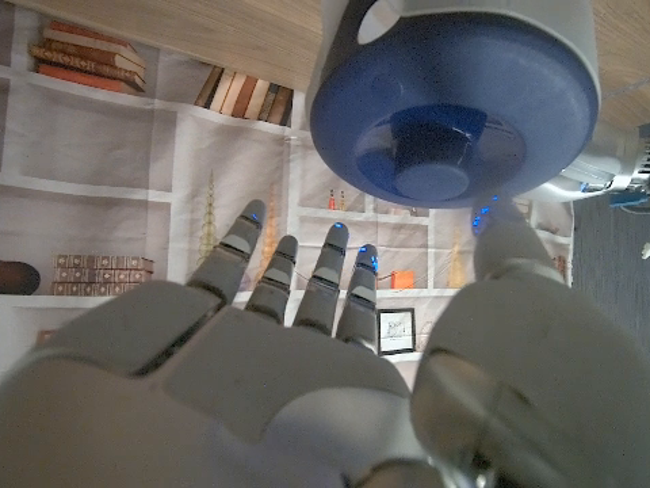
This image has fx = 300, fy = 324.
Which object lies further away from the lens, point (509, 37) or point (22, 141)?
=> Point (22, 141) is more distant.
Find the depth of point (157, 125).
=> The depth is 548 mm.
Straight-line distance, point (509, 37) to point (157, 102)?
=> Close to 586 mm.
From the viewpoint of this shot, is point (72, 271) under 700 mm away?
=> Yes
